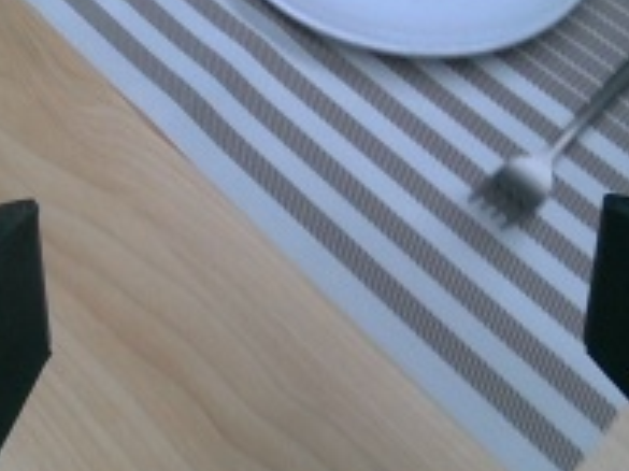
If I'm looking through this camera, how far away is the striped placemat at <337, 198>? 12.0 inches
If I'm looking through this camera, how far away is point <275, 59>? 13.2 inches
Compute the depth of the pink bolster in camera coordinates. Not visible
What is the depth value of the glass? Not in this picture
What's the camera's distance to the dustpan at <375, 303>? Not in view
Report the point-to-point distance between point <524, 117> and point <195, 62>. 6.2 inches
